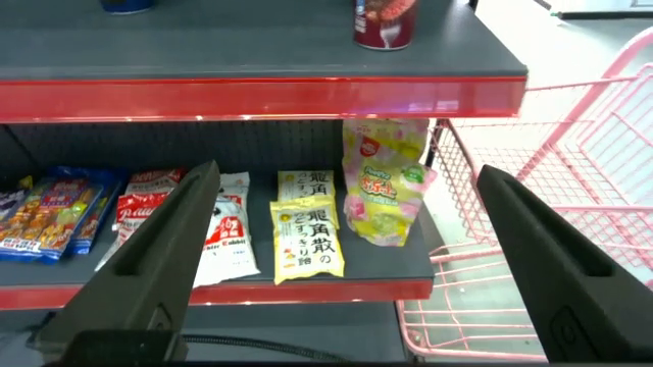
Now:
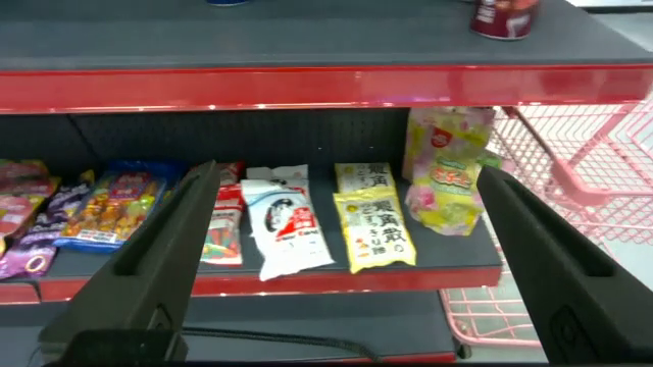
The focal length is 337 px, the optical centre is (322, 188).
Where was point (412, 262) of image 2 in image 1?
[339, 273]
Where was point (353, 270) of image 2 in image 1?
[277, 281]
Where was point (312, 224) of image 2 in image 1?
[240, 234]
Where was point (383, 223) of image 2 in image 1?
[313, 233]
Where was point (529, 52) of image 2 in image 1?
[396, 63]
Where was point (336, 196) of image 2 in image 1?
[272, 204]
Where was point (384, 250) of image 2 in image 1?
[310, 261]
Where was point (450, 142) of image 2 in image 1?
[378, 151]
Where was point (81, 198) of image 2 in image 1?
[13, 205]
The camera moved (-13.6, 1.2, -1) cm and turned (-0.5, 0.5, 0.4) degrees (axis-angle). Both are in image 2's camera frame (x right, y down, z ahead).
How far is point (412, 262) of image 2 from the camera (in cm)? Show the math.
Same point in image 1: (339, 273)
Lens distortion: small
Corrected for the turn = (339, 273) rotated by (0.5, -0.5, -0.4) degrees = (337, 270)
Parallax in x = 337 - 412 = -75 px
Pixels from centre = 337 - 322 = 15 px
Depth = (focal length * move right - pixels from centre * move ahead) / parallax = (337 * (-13.6) - 15 * (-1)) / (-75) = (-4583.2 - (-15)) / (-75) = -4568.2 / (-75) = 60.9 cm
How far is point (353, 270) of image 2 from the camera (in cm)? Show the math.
Same point in image 1: (277, 281)
Lens distortion: small
Corrected for the turn = (277, 281) rotated by (0.5, -0.5, -0.4) degrees = (275, 278)
Parallax in x = 275 - 353 = -78 px
Pixels from centre = 275 - 322 = -47 px
Depth = (focal length * move right - pixels from centre * move ahead) / parallax = (337 * (-13.6) - (-47) * (-1)) / (-78) = (-4583.2 - 47) / (-78) = -4630.2 / (-78) = 59.4 cm
